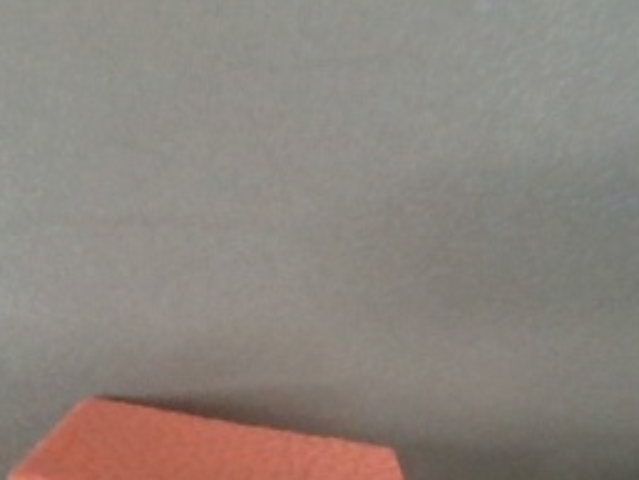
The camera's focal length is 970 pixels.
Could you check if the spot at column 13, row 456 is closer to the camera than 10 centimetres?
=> no
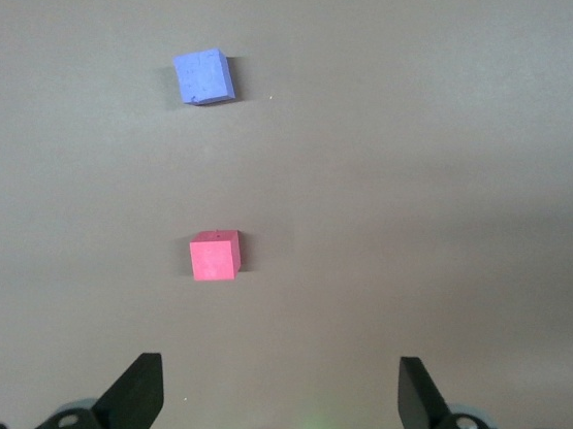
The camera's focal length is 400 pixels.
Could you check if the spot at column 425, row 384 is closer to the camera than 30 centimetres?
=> yes
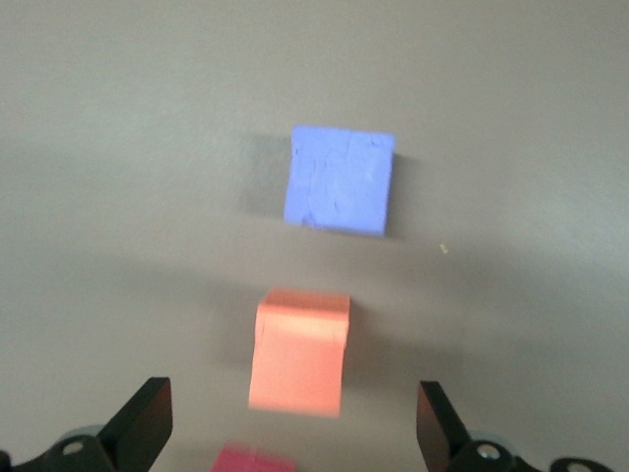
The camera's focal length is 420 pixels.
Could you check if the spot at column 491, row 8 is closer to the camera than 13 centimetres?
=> no
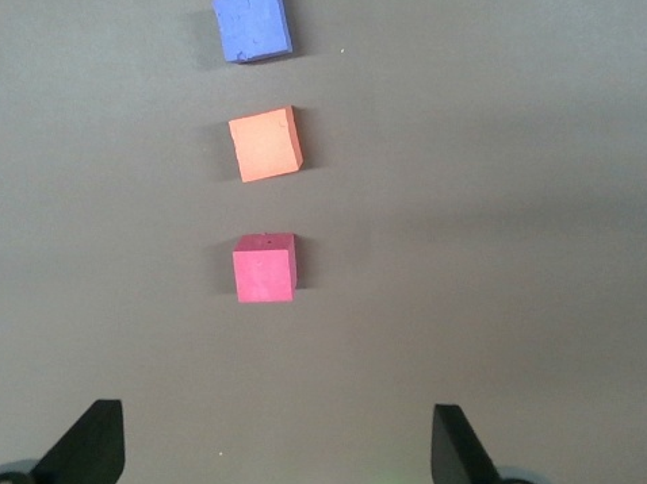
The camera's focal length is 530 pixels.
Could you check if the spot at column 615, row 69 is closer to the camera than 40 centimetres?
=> no
